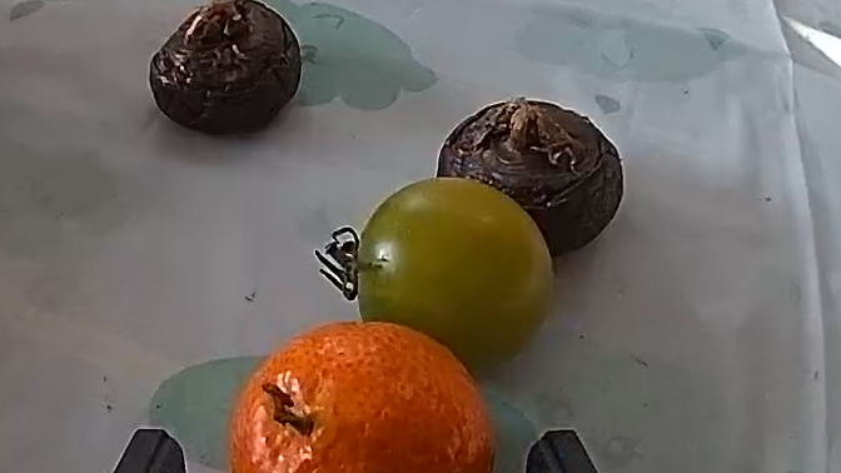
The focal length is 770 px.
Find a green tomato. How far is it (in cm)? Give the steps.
Pixel: (457, 268)
Endpoints: (365, 224), (545, 309)
Size in the image = sqrt((545 - 365)**2 + (309 - 224)**2) = 199 px
Physical size ~ 3.4 cm
Depth = focal length * physical size / size in the image = 770 * 3.4 / 199 = 13.2 cm
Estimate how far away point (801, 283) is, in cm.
15.5
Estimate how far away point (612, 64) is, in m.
0.21
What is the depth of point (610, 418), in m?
0.14
